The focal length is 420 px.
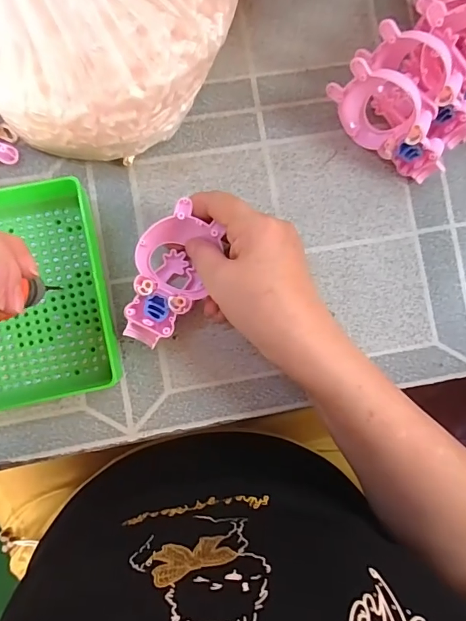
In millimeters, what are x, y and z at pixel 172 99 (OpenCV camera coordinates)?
(-41, -145, 289)

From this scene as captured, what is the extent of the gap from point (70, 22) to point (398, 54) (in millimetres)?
239

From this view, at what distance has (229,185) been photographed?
0.334 metres

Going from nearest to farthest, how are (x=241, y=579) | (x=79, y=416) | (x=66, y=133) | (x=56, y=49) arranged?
(x=241, y=579) → (x=56, y=49) → (x=66, y=133) → (x=79, y=416)

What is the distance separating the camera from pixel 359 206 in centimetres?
33.5

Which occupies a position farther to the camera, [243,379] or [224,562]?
[243,379]

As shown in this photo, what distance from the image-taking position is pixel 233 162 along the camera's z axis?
1.102 feet

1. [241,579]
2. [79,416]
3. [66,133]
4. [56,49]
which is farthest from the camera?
[79,416]

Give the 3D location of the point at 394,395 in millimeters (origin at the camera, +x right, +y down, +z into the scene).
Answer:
(105, 55, 274)

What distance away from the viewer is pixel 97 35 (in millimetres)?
236

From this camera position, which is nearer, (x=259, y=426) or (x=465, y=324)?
(x=465, y=324)

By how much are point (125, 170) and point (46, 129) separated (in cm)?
6.3

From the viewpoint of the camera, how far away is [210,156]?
0.336 meters

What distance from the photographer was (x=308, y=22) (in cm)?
34.7

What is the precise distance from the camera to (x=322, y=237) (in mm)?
334

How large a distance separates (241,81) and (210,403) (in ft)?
0.845

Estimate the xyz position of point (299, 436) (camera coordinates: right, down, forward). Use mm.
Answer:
(68, 129, 432)

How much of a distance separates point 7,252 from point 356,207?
0.830ft

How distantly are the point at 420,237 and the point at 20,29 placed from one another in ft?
0.991

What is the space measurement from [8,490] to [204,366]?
256 millimetres

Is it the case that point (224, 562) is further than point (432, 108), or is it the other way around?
point (432, 108)

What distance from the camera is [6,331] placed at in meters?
0.305

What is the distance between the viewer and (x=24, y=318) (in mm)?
307
